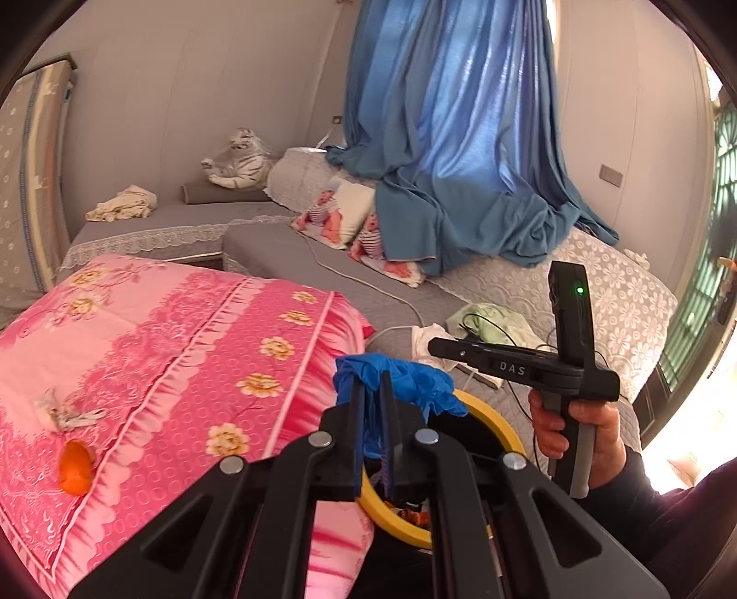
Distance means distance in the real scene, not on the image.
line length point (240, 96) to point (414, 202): 190.3 cm
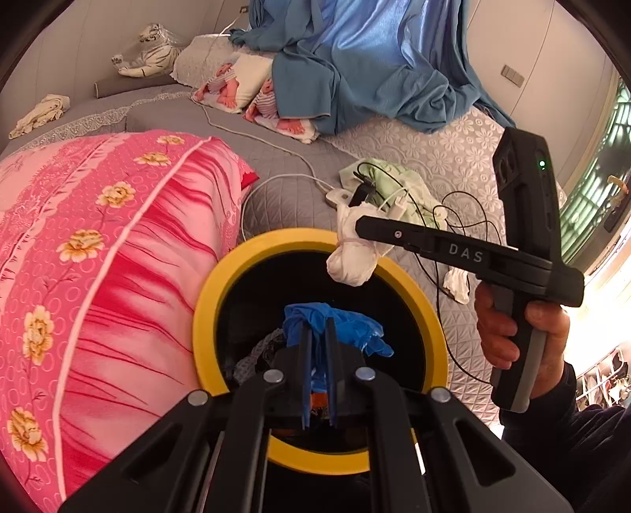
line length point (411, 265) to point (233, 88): 112.6 cm
